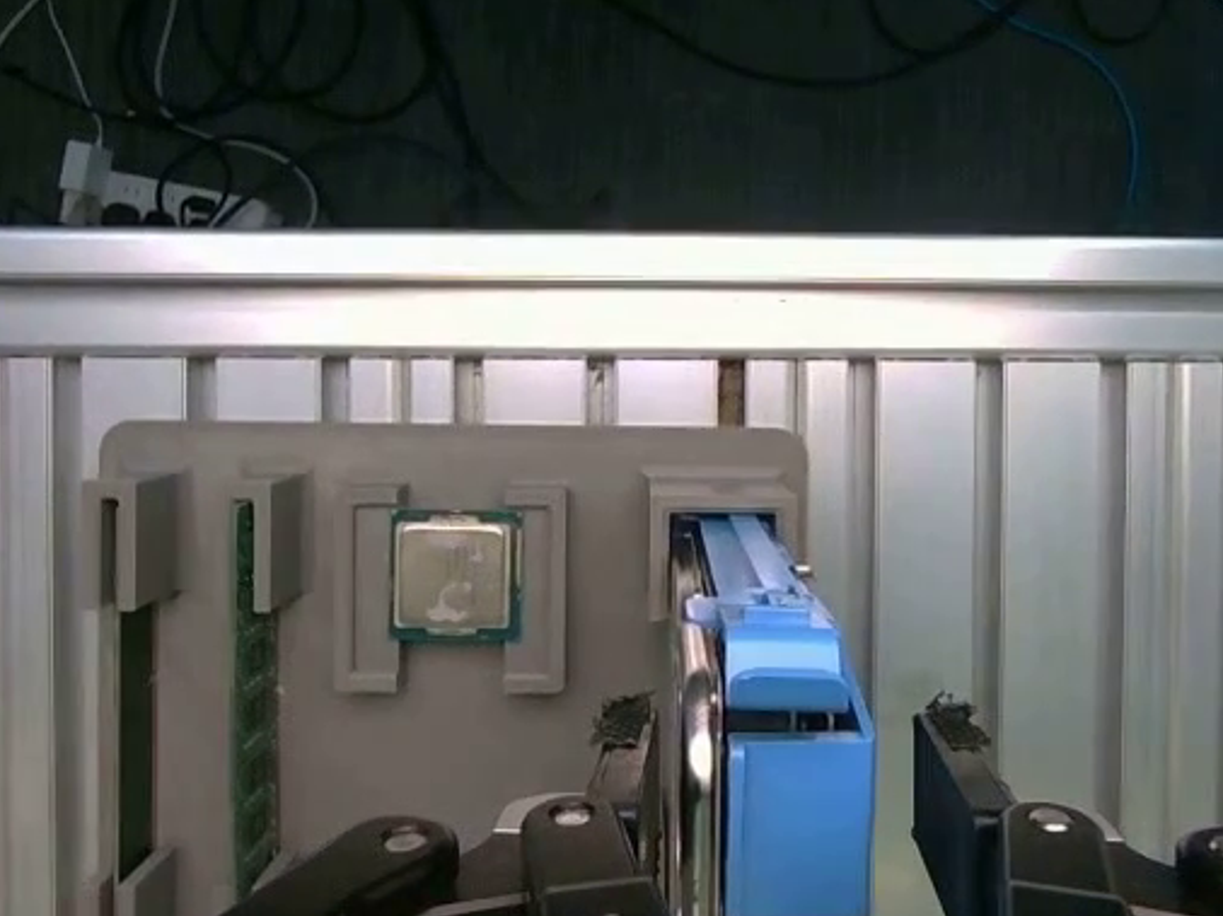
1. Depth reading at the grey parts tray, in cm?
27.8 centimetres
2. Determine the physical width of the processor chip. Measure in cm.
3.5 centimetres
